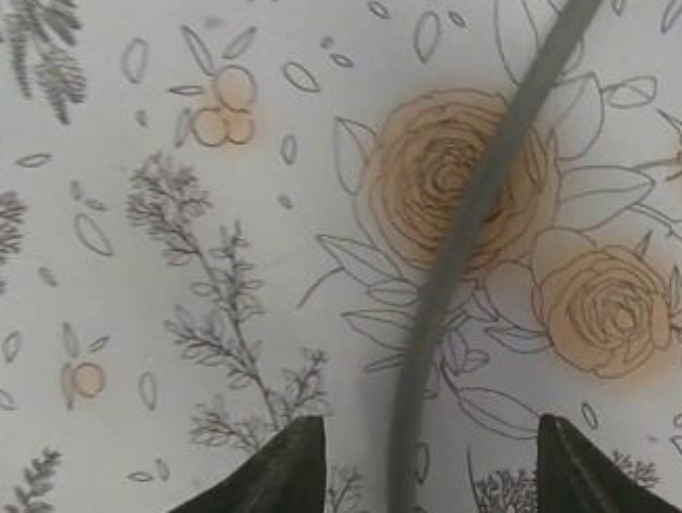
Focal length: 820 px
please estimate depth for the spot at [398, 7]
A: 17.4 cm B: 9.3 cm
A: 17.4 cm
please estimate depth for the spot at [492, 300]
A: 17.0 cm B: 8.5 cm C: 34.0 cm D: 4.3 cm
A: 17.0 cm
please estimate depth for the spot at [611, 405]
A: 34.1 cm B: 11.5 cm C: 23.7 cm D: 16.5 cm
D: 16.5 cm
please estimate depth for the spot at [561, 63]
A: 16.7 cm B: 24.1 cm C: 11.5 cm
A: 16.7 cm
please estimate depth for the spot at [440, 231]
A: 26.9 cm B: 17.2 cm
B: 17.2 cm
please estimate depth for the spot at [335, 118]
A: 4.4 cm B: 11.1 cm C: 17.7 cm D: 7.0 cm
C: 17.7 cm
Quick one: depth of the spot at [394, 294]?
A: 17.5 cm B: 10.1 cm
A: 17.5 cm
